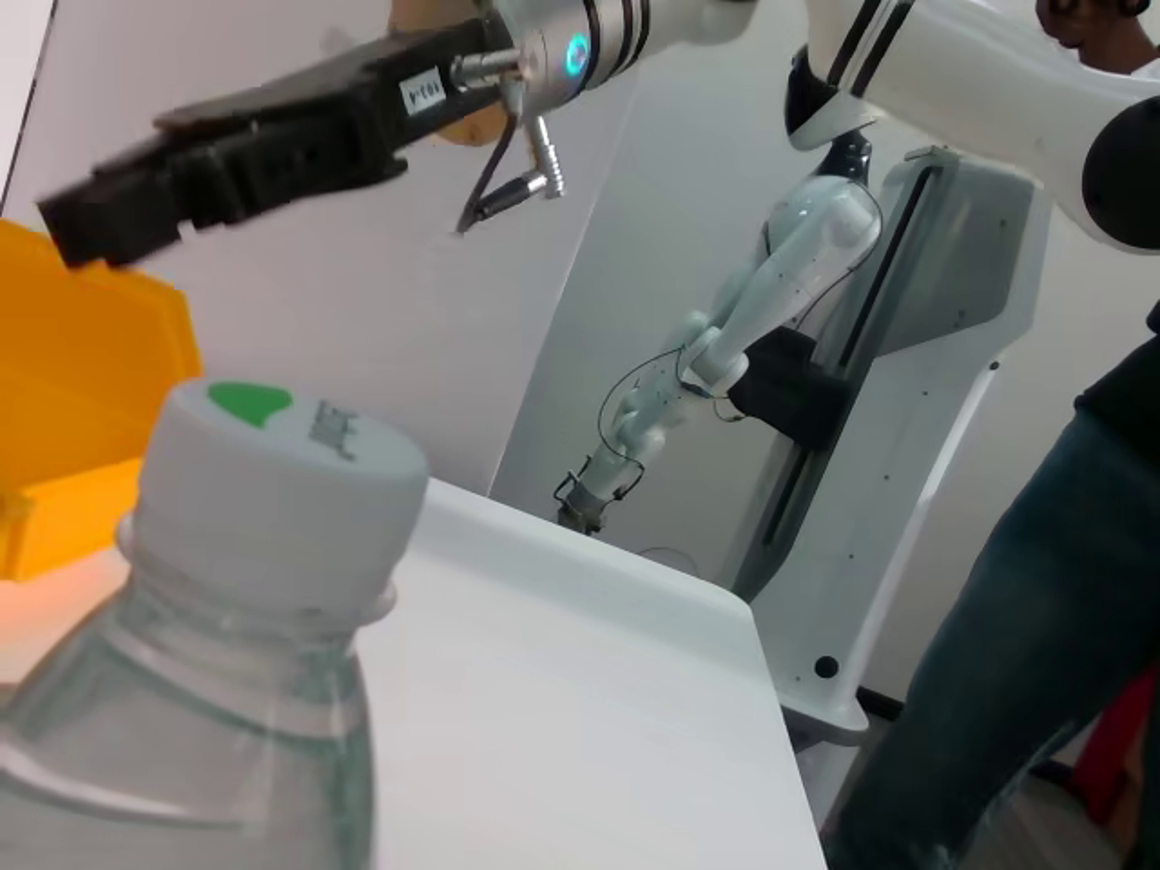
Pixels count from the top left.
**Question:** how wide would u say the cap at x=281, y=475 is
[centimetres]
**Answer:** 3.1

